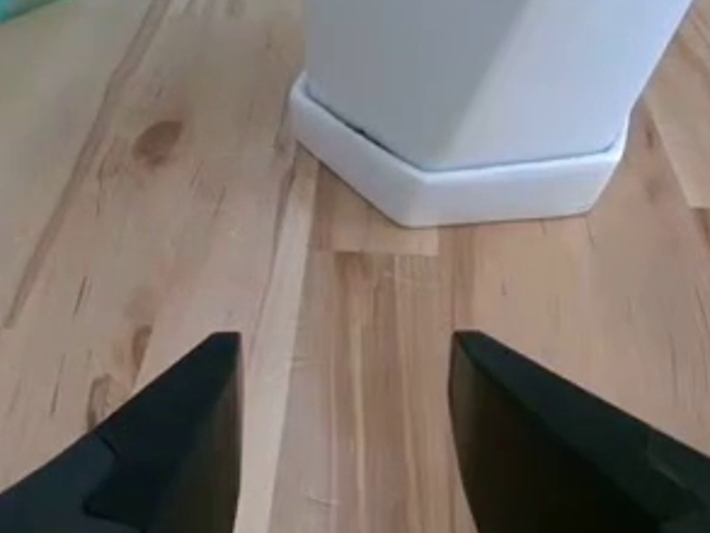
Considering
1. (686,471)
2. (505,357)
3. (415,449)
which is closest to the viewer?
(686,471)

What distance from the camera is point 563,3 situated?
0.703 ft

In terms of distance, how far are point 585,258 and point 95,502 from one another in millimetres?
232

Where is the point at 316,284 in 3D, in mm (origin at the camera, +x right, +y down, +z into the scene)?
(-13, 6, 257)

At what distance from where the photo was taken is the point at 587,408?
0.274 feet

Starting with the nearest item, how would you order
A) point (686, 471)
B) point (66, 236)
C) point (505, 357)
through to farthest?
point (686, 471) → point (505, 357) → point (66, 236)

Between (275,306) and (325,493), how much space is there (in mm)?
66

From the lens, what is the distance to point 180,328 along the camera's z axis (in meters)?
0.242

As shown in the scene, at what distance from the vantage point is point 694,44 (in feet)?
1.213

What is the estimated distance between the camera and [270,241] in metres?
0.271

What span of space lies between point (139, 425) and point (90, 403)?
0.523 ft

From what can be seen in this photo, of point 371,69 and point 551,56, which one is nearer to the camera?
point 551,56

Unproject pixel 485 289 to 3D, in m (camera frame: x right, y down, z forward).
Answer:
(0.041, 0.007, 0.258)

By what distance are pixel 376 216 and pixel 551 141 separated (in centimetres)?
6.4

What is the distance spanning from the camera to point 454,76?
0.768ft

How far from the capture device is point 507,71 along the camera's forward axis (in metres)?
0.229

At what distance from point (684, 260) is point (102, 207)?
202 millimetres

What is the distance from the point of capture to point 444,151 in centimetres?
25.3

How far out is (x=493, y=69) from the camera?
0.227m

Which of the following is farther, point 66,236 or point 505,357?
point 66,236

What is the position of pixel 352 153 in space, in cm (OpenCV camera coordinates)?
(-0.1, -4.1, 28.1)

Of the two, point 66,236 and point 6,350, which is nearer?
point 6,350
